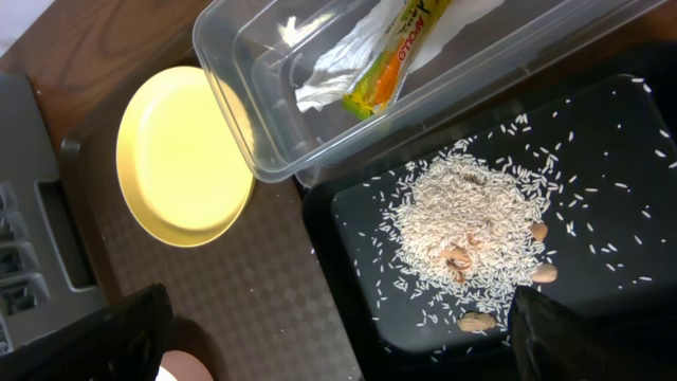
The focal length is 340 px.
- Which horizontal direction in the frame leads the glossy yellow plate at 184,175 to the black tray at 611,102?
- right
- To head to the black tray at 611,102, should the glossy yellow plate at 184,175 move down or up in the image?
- up
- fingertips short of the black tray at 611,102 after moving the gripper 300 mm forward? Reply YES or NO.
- NO
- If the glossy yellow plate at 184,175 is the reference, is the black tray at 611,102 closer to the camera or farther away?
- closer
